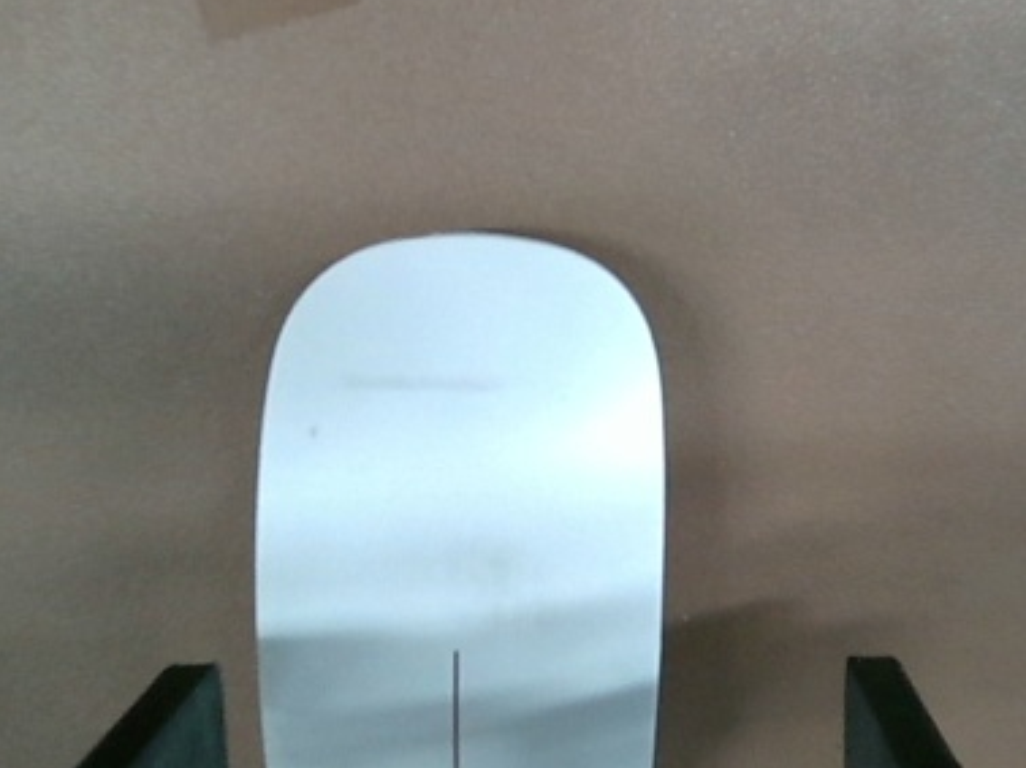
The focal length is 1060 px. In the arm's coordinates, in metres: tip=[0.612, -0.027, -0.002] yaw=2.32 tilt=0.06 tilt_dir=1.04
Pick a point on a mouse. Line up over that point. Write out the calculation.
Mouse: pixel (462, 571)
Going straight down, the gripper lands at: (539, 680)
Offset right in the picture ≈ -0.009 m
Offset up in the picture ≈ 0.024 m
Picture right, in the arm's axes = (cos(yaw), sin(yaw)) = (cos(2.32), sin(2.32)) = (-0.681, 0.732)
Picture up, in the arm's axes = (-sin(yaw), cos(yaw)) = (-0.732, -0.681)
Move = offset right * picture right + offset up * picture up = -0.009 * (-0.681, 0.732) + 0.024 * (-0.732, -0.681) = (-0.011, -0.023) m
New position = tip + move = (0.612, -0.027) + (-0.011, -0.023) = (0.601, -0.050) m
Length of the move = sqrt((-0.011)^2 + (-0.023)^2) = 0.025 m
Already lined up (within 0.02 m)? 0.025 >= 0.02, so no
